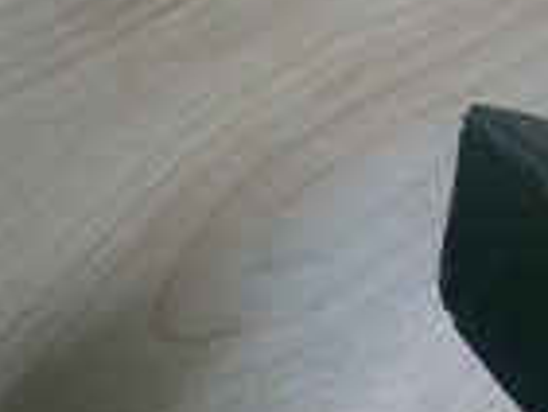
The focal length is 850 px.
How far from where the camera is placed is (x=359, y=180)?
6.10 inches

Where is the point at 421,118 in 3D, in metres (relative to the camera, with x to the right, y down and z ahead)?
(0.026, -0.016, 0.161)

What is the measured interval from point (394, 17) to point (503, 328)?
3.13 inches

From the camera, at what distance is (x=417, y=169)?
159 mm

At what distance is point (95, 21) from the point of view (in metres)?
0.15

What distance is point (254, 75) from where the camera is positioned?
0.503ft

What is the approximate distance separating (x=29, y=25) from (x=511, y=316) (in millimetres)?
91

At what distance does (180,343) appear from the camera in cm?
13.9

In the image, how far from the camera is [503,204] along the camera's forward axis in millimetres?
100

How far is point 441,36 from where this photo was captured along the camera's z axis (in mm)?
166

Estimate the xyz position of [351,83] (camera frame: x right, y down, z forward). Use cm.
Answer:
(1.3, -2.2, 15.9)

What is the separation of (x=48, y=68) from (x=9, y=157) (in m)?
0.02

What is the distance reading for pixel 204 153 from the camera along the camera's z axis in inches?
5.80

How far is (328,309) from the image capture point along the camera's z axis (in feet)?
0.48

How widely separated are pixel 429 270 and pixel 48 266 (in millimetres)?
66

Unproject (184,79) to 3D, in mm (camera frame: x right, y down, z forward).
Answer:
(-16, -22, 149)
